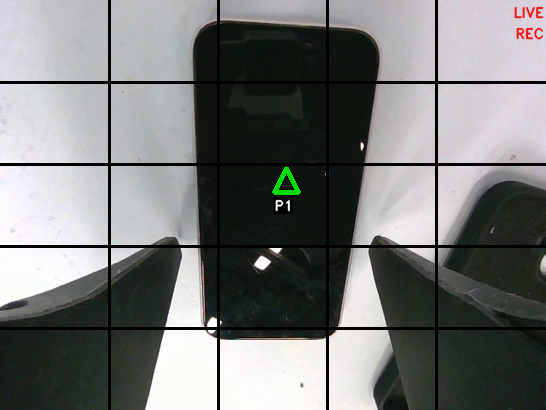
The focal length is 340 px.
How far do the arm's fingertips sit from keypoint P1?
~30mm.
